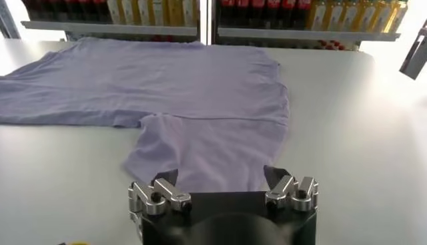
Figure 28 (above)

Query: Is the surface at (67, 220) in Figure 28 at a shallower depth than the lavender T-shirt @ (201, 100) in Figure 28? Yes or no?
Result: yes
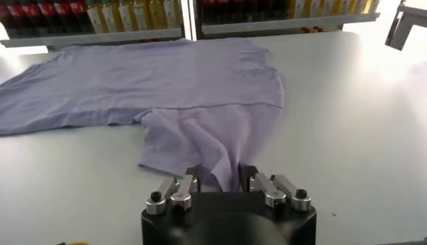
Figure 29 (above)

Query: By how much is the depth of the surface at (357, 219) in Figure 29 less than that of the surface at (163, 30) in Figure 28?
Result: 84.8 cm
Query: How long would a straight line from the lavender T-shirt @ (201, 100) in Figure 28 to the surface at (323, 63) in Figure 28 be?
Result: ~35.3 cm
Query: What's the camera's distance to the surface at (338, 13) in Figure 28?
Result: ~102.5 cm
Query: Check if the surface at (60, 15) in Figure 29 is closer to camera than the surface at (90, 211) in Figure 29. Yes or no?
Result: no
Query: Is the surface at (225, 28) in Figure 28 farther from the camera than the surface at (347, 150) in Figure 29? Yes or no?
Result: yes
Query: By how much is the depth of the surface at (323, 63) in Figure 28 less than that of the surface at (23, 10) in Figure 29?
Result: 46.7 cm
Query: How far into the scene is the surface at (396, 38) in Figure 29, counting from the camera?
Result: ~99.2 cm
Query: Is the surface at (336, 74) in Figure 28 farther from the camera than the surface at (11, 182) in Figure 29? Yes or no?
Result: yes
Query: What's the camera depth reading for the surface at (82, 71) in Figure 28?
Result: ~47.6 cm
